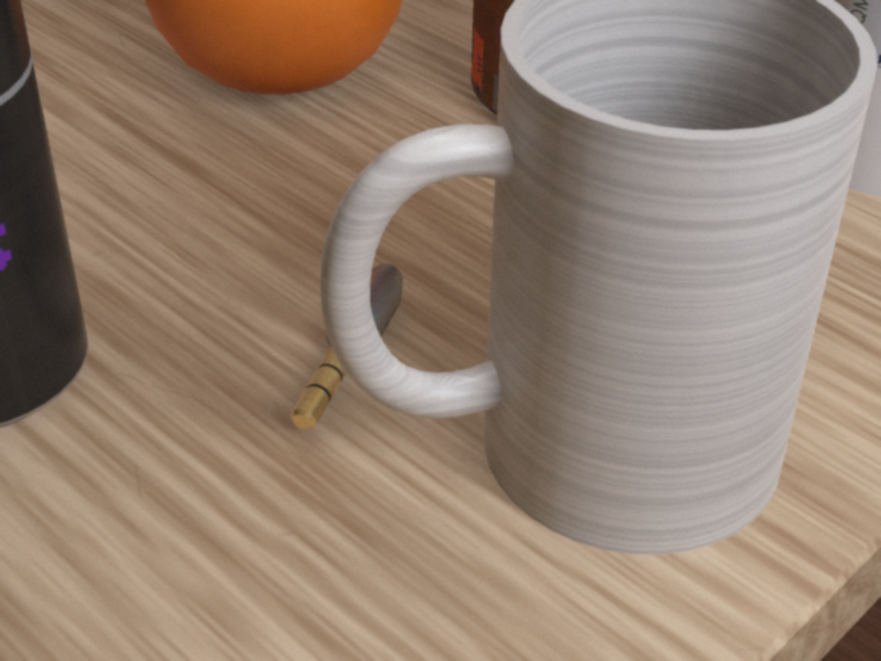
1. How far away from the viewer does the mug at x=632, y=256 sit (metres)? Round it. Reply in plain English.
The estimated depth of the mug at x=632, y=256 from the camera is 0.26 m.
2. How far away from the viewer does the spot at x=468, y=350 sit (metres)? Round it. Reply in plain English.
The estimated depth of the spot at x=468, y=350 from the camera is 0.36 m.
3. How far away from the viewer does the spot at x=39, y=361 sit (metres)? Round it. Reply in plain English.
The estimated depth of the spot at x=39, y=361 from the camera is 0.32 m.
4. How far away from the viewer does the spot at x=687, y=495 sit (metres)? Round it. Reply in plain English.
The estimated depth of the spot at x=687, y=495 from the camera is 0.29 m.
